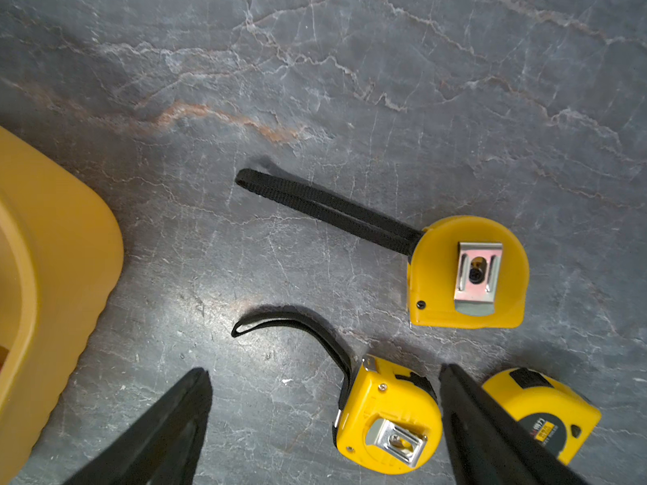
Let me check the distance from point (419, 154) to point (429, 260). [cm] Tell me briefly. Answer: The real-world distance between point (419, 154) and point (429, 260) is approximately 5.7 cm.
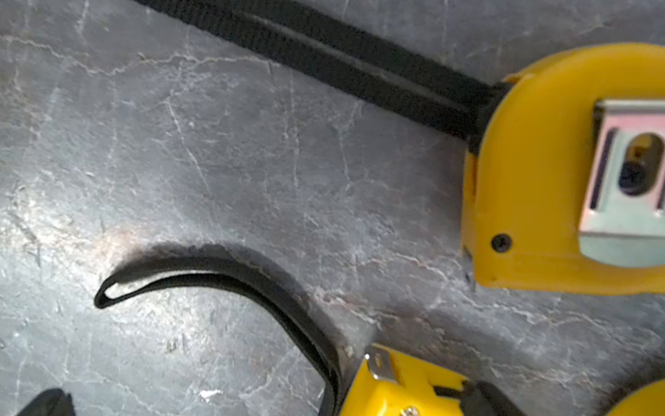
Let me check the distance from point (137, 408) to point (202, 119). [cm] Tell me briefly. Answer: The real-world distance between point (137, 408) and point (202, 119) is approximately 9.6 cm.
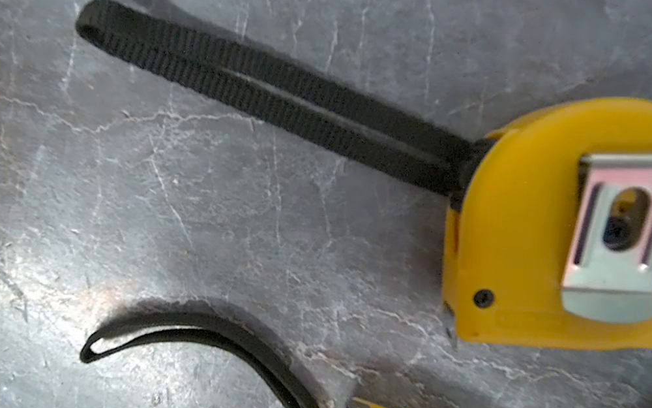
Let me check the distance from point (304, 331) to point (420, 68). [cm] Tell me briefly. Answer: The real-world distance between point (304, 331) and point (420, 68) is approximately 7.8 cm.
